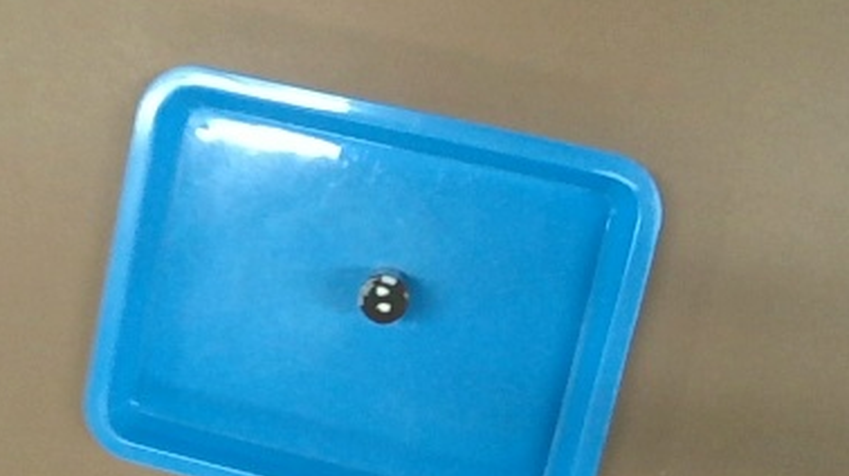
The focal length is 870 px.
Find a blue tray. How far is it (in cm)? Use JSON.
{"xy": [259, 367], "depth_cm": 59.5}
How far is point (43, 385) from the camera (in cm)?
61.4
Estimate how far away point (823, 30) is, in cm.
53.6
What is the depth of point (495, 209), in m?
0.567
